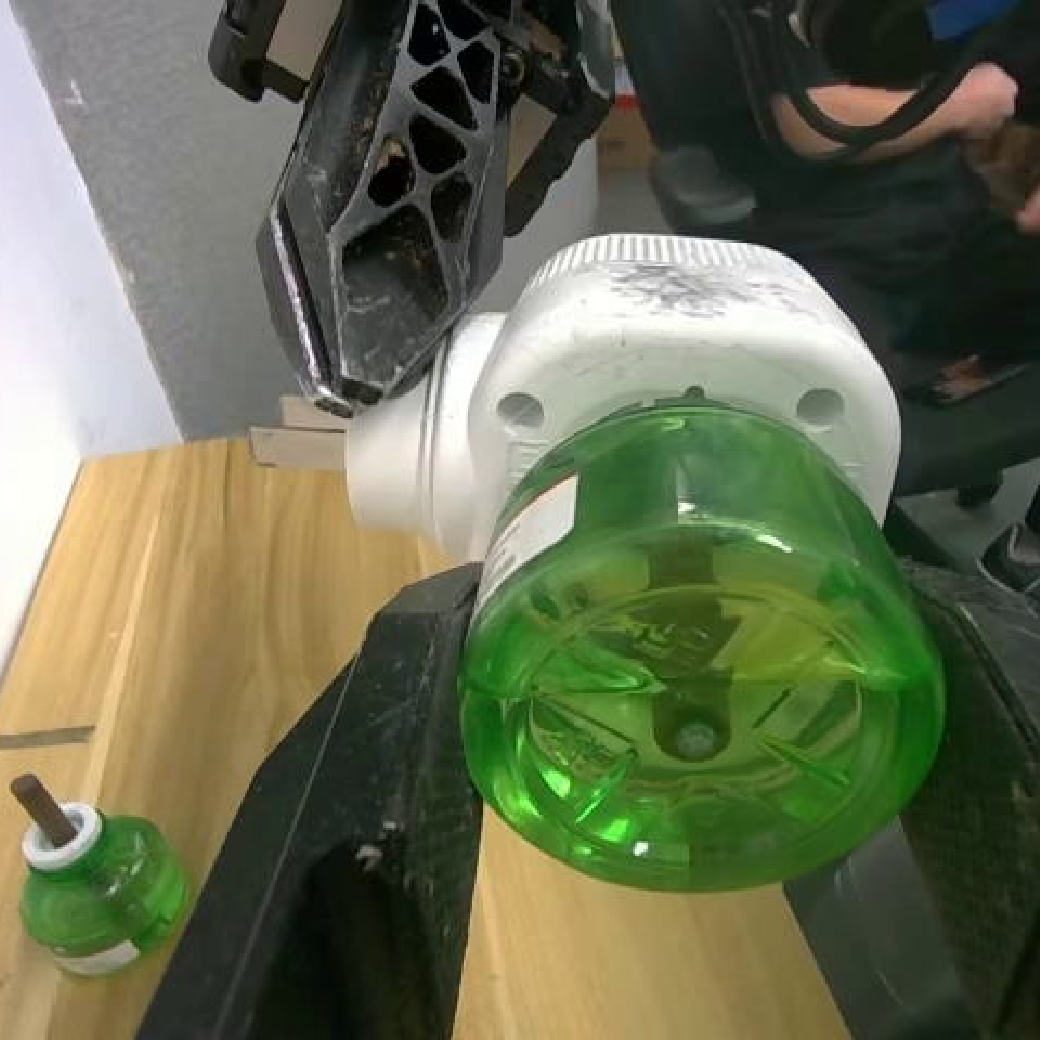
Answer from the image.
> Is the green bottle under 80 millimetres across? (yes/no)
Yes.
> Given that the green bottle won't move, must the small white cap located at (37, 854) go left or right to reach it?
right
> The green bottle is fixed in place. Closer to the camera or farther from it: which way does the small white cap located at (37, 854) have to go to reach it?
closer
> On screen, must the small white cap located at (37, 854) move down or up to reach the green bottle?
up
